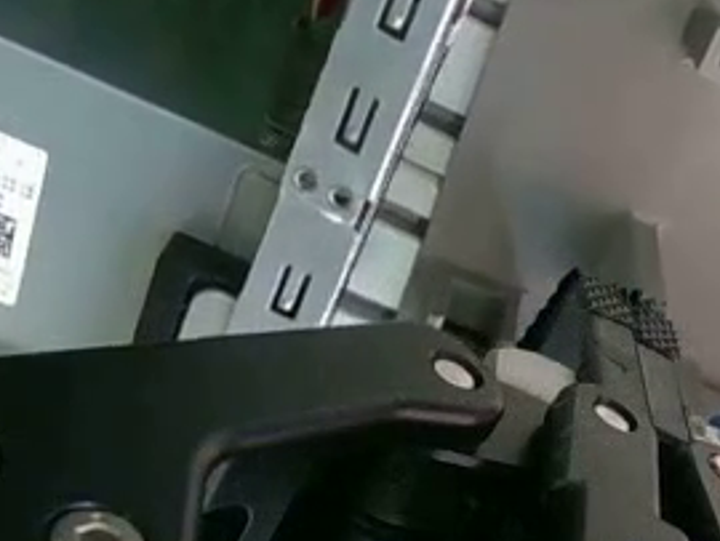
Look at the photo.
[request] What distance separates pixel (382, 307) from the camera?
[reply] It's 404 mm away.
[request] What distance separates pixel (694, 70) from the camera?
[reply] It's 337 mm away.
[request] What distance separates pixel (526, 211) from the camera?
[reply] It's 369 mm away.
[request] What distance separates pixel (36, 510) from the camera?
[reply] It's 77 mm away.
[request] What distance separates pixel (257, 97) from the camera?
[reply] It's 234 mm away.
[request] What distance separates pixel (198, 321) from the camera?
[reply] It's 219 mm away.
